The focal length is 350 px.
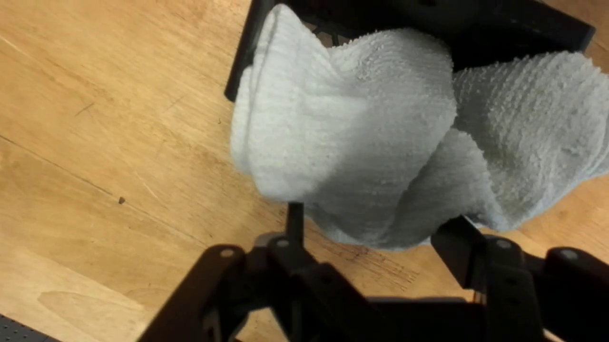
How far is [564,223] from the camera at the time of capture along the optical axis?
1.005ft

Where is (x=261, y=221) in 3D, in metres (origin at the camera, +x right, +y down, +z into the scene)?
(-0.037, 0.041, 0.295)

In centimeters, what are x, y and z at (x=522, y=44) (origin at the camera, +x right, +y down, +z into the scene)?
(9.1, -5.4, 14.7)

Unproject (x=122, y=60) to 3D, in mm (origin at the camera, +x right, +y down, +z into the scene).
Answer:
(-137, -85, 261)

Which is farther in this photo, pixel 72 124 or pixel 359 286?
pixel 359 286

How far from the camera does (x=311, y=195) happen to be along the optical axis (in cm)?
14.5

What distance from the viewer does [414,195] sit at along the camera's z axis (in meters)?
0.139

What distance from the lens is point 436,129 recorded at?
0.132m

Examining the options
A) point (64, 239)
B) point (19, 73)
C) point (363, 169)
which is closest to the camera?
point (363, 169)

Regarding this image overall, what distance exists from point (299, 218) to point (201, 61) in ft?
0.574

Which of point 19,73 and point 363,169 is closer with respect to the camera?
point 363,169

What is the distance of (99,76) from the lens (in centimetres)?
26.4

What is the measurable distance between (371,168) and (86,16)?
24.7cm

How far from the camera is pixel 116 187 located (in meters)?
0.284

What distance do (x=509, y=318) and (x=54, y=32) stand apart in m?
0.320

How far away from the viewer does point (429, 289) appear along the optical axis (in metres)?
0.317

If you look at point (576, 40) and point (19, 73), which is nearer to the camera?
point (576, 40)

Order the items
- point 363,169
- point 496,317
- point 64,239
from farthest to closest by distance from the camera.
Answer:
point 64,239, point 363,169, point 496,317

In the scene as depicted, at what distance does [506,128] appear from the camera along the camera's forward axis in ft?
0.477

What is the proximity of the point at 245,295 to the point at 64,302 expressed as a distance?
282 millimetres

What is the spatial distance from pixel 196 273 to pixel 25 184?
0.262 m

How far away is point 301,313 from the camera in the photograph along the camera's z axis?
10.1cm

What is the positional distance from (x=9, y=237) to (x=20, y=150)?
77mm
